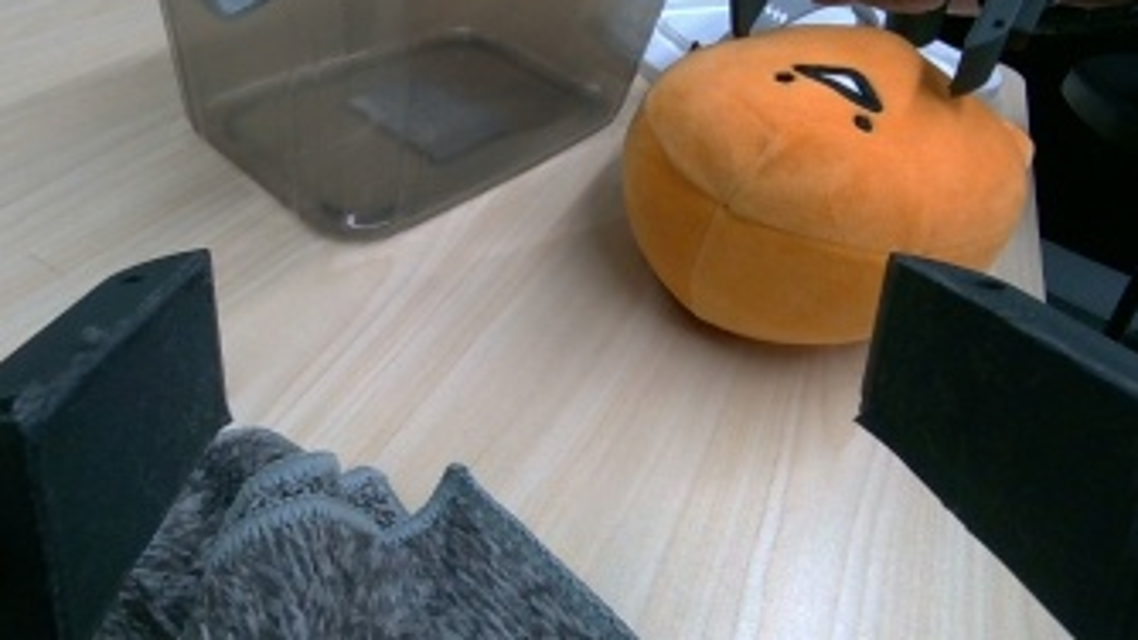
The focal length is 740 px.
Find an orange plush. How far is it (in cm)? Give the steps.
Pixel: (809, 161)
Edges: (625, 183), (1027, 183)
Apparent size = 1027 − 625 = 402 px
Physical size ≈ 12.3 cm
Distance from the camera = focal length × physical size / apparent size = 740 × 12.3 / 402 = 22.6 cm
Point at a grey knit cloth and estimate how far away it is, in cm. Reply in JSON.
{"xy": [294, 556], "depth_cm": 13.9}
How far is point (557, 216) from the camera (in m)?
0.317
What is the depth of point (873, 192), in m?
0.207
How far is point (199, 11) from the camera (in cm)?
27.3
